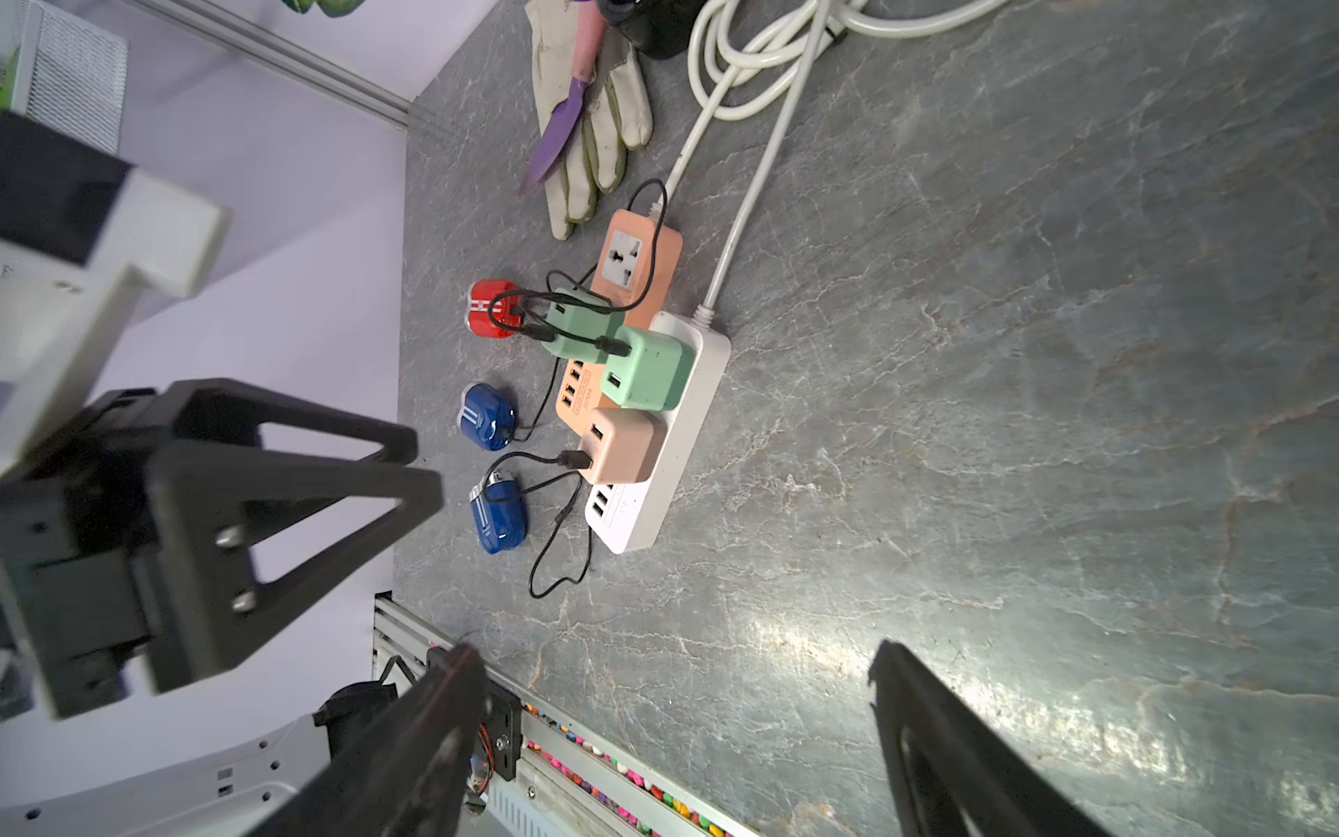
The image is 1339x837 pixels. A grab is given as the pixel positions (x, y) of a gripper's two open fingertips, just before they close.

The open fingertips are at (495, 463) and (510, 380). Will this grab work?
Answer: Yes

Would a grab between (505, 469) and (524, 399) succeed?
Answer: No

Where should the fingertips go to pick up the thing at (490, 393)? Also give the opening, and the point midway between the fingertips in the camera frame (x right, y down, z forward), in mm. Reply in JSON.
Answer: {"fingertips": [[488, 458], [505, 374]], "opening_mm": 88, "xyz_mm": [-185, 10, 494]}

